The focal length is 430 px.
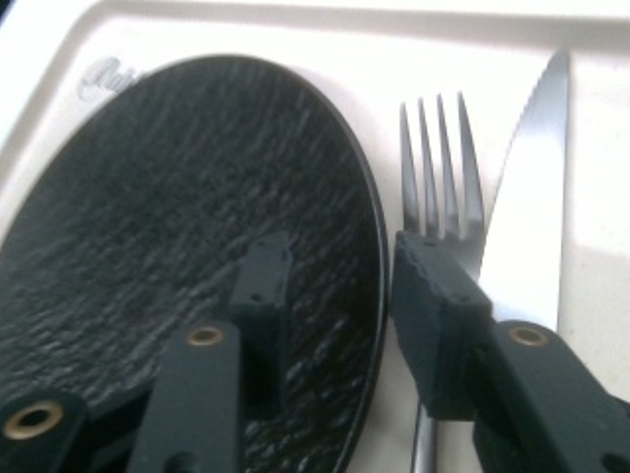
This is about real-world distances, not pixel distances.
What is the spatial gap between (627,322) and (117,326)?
0.574 feet

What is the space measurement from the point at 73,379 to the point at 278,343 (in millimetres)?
150

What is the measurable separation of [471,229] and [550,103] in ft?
0.14

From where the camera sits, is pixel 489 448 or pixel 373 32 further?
pixel 373 32

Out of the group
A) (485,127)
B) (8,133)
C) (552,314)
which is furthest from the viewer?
(8,133)

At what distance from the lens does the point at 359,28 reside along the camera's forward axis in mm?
172

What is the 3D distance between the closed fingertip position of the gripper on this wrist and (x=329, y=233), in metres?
0.01

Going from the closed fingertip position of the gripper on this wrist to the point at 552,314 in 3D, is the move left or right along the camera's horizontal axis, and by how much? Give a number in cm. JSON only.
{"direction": "right", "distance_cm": 5.5}

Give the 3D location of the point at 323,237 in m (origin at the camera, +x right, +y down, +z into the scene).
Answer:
(0.003, 0.000, 0.124)

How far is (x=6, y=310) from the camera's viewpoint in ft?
0.69

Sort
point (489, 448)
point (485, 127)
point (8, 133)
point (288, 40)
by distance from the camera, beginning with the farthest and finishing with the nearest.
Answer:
point (8, 133)
point (288, 40)
point (485, 127)
point (489, 448)

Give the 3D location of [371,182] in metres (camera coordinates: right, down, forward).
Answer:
(0.015, -0.015, 0.119)

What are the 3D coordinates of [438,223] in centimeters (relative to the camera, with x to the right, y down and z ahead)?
(3.8, -0.4, 13.2)

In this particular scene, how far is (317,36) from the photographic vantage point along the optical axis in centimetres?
18.5

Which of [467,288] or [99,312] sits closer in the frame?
[467,288]

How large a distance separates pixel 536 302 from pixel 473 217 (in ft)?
0.10

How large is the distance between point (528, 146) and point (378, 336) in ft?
0.24

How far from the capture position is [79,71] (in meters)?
0.28

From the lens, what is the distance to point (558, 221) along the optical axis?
0.12 meters

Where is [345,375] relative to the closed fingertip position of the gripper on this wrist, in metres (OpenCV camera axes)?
(0.002, 0.032, 0.007)

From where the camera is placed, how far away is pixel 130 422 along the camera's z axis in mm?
63

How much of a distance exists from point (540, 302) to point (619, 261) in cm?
2.1

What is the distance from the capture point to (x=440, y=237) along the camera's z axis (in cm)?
13.0

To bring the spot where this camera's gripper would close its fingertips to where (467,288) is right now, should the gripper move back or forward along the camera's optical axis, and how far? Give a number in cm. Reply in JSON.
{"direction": "back", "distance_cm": 3.8}

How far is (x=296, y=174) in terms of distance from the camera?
13.9 centimetres

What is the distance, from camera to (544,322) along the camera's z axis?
111mm

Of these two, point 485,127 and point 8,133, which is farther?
point 8,133
